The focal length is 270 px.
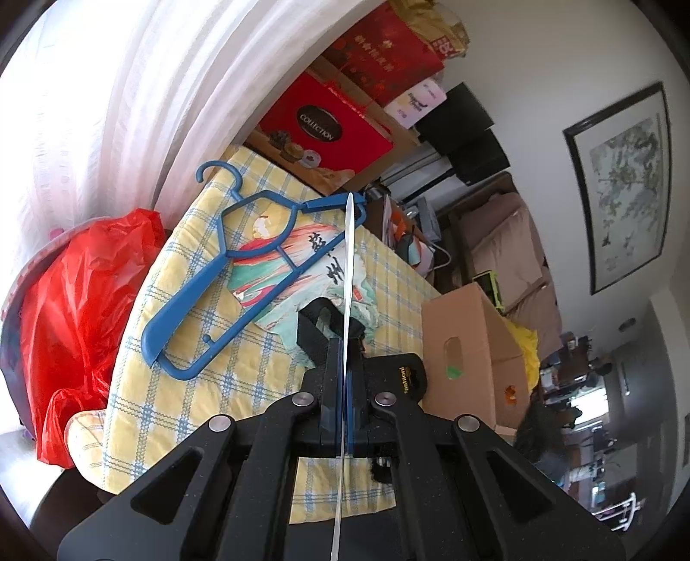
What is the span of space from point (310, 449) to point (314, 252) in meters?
0.27

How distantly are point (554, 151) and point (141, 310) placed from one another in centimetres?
151.0

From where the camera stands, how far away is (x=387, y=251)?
447 mm

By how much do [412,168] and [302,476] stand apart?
45.73 inches

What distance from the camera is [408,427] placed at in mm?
63

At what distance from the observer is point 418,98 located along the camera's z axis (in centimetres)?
56.8

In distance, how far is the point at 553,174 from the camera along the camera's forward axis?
3.163 ft

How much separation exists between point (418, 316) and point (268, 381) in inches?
11.88

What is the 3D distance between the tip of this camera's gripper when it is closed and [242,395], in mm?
121

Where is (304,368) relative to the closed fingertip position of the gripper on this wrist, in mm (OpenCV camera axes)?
(-37, 53, 117)

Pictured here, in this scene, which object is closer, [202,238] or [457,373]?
[202,238]

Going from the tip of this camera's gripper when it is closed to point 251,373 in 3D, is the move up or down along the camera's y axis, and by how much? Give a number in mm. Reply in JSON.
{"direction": "down", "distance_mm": 47}

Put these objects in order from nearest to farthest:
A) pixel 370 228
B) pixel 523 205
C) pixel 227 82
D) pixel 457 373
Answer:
pixel 227 82 → pixel 457 373 → pixel 370 228 → pixel 523 205

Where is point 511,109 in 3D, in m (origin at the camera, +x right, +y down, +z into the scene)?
(0.707, -0.706, 0.786)

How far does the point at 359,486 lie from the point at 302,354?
16.0 cm

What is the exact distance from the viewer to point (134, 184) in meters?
0.26

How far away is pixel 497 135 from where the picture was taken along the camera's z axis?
90.0 cm

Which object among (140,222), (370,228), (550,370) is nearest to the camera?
(140,222)

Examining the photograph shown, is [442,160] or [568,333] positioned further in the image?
[568,333]

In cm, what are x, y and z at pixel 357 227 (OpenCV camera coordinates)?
(2.3, -7.7, 40.5)

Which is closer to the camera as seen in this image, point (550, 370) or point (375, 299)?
point (375, 299)

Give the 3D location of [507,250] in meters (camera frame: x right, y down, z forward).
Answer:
(0.727, -0.122, 1.015)

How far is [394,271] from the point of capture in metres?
0.44

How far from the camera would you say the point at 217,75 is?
0.18 m

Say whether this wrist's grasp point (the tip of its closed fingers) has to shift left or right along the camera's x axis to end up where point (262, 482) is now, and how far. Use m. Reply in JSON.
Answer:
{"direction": "left", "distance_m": 0.017}

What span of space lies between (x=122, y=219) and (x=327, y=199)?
280 mm

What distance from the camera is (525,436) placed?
0.450 ft
